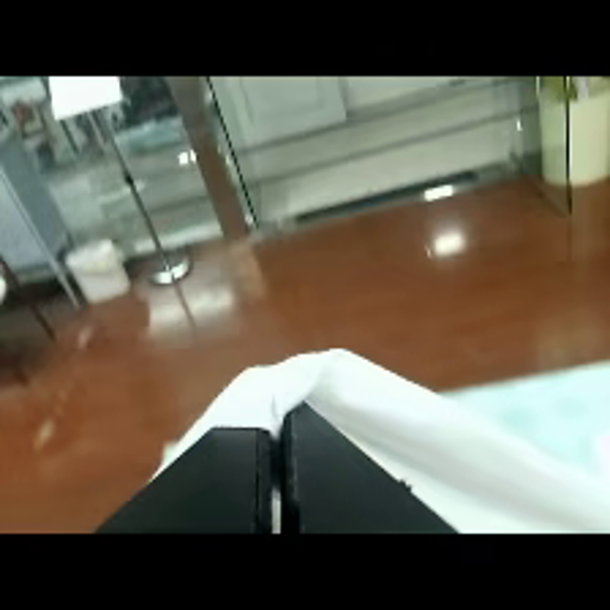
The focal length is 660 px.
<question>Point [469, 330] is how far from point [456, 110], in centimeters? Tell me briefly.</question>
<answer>Measured in 3D, the distance from point [456, 110] to point [469, 330] is 79.9 centimetres.</answer>
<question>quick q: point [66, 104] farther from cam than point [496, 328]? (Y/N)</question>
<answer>Y</answer>
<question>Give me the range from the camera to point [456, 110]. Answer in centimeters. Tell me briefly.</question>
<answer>Measured from the camera, point [456, 110] is 166.7 centimetres away.</answer>
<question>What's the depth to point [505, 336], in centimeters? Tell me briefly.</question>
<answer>Point [505, 336] has a depth from the camera of 106.7 centimetres.</answer>
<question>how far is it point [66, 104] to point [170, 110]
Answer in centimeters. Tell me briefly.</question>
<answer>The 3D distance between point [66, 104] and point [170, 110] comes to 26.3 centimetres.</answer>
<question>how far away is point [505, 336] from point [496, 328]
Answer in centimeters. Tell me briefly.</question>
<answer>As the crow flies, point [496, 328] to point [505, 336] is 2.7 centimetres.</answer>
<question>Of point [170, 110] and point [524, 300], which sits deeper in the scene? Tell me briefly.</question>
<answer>As for point [170, 110] and point [524, 300], the farther away is point [170, 110].</answer>
